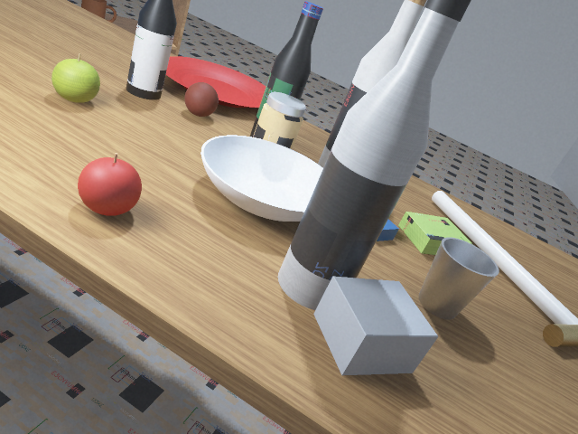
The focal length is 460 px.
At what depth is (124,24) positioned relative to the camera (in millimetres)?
1740

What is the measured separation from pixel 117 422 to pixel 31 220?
829 mm

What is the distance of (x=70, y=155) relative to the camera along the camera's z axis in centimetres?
54.5

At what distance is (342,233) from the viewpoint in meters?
0.415

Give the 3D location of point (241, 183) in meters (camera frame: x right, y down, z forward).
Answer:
(-0.065, -0.046, 0.628)

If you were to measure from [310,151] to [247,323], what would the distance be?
0.481 metres

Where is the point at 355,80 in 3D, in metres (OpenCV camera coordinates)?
(0.102, -0.210, 0.706)

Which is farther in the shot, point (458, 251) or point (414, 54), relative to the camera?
point (458, 251)

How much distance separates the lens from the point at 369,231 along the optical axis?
41.7cm

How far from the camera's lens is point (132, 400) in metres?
1.142

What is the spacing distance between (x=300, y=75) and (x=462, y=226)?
359 millimetres

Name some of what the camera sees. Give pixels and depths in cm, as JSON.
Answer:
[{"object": "jar", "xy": [280, 119], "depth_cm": 66.3}, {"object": "box", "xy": [373, 326], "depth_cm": 38.6}, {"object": "plate", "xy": [218, 78], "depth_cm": 100.0}, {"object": "bowl", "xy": [261, 175], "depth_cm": 66.1}]

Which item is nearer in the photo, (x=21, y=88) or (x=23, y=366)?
(x=21, y=88)

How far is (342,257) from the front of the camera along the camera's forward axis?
428mm

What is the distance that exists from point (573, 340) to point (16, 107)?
2.474 ft

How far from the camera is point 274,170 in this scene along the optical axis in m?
0.672

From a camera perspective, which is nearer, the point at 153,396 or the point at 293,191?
the point at 293,191

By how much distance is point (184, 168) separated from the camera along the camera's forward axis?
0.615m
